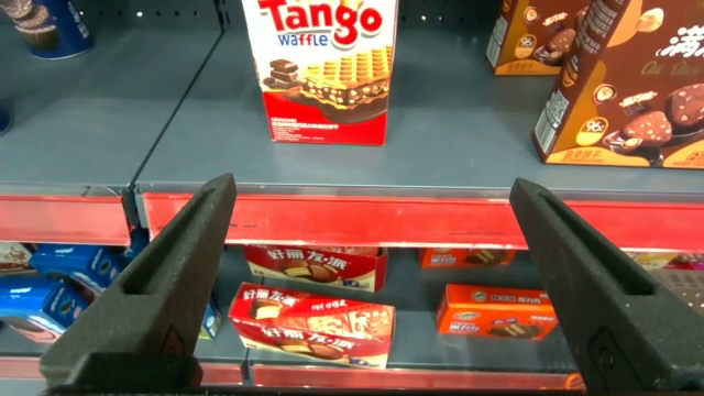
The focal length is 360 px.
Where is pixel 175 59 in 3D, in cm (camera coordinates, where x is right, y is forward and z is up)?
(-21.1, 43.2, 16.5)

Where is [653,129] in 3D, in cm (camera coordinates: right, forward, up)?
(23.5, 27.5, 5.2)

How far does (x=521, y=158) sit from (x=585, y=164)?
0.051 meters

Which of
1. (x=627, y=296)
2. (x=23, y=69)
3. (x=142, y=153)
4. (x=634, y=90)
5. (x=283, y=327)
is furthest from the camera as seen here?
(x=283, y=327)

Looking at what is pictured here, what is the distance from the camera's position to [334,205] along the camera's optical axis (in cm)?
29.9

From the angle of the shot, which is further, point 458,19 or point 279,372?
point 279,372

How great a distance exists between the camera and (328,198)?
29.8cm

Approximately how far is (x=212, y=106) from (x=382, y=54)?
18.9 cm

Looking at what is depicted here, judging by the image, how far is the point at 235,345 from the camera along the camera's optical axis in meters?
0.616

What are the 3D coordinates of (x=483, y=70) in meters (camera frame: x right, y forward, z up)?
(0.156, 0.418, 0.147)

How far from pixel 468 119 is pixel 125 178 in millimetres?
316

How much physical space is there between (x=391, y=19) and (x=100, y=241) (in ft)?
0.948

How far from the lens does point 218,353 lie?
23.96 inches

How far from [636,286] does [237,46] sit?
475 mm

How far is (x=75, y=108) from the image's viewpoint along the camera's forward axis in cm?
36.3

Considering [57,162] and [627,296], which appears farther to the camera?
[57,162]

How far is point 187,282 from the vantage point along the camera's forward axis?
0.084 meters

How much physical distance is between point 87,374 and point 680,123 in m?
0.371

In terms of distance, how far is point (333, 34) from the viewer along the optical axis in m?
0.267

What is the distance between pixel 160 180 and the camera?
0.963ft

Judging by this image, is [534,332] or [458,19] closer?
[458,19]

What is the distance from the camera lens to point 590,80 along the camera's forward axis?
251mm

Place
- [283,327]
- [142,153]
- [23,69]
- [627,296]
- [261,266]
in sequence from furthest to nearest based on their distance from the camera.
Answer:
[261,266] → [283,327] → [23,69] → [142,153] → [627,296]
